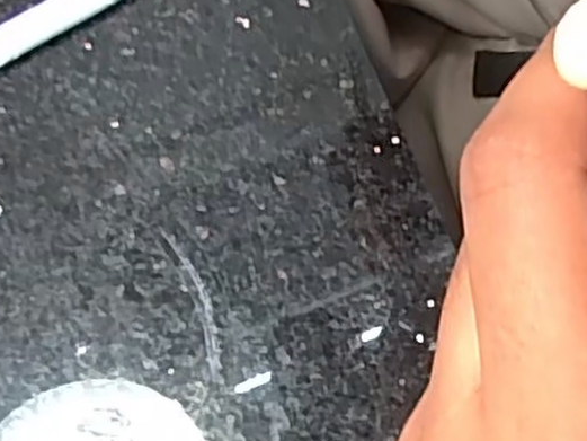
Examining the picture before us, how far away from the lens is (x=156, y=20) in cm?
22.8

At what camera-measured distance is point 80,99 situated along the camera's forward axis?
222 millimetres

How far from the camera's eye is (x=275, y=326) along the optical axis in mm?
202

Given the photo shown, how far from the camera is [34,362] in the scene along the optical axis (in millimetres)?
202

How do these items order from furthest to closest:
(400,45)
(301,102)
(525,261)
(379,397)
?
(400,45) → (301,102) → (379,397) → (525,261)

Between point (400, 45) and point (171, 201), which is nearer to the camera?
point (171, 201)

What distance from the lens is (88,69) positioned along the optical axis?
22.4 cm

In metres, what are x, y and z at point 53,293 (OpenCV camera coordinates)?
(-0.059, 0.018, 0.207)

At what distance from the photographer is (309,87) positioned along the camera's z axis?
0.220 meters

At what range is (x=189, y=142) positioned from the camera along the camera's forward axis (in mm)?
217

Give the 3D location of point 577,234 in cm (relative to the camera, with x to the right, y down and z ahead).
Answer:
(3.3, 0.2, 9.7)

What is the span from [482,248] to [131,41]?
0.149 metres

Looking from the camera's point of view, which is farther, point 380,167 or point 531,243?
point 380,167

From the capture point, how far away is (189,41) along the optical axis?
0.225m

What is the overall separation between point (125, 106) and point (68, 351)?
65mm

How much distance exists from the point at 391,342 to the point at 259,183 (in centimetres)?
5.2

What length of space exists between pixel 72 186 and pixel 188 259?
0.117 ft

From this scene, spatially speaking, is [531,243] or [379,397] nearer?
[531,243]

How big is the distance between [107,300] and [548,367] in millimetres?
135

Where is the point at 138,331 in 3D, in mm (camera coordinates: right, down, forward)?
(-38, 27, 203)

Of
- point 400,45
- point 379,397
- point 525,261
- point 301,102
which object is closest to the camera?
point 525,261

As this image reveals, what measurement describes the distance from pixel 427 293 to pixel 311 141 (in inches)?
1.93

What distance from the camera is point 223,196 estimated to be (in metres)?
0.213
